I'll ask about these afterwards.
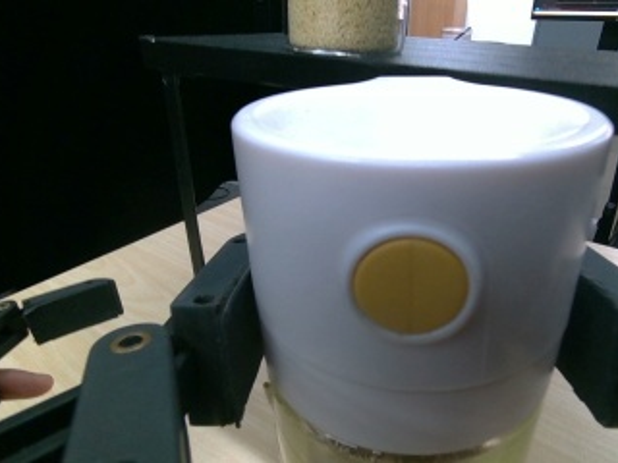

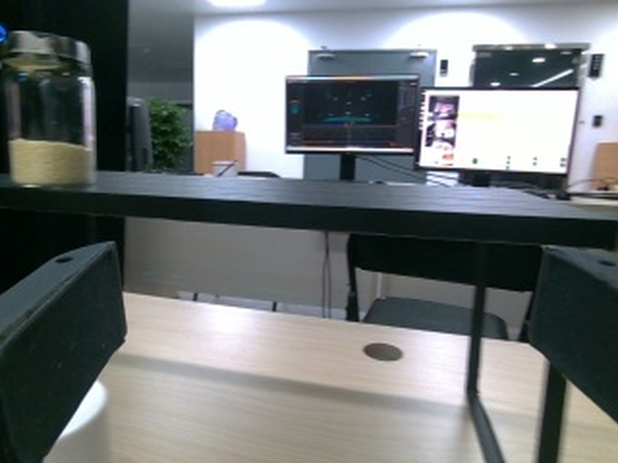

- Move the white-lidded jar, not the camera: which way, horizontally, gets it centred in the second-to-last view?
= left
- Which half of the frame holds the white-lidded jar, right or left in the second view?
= left
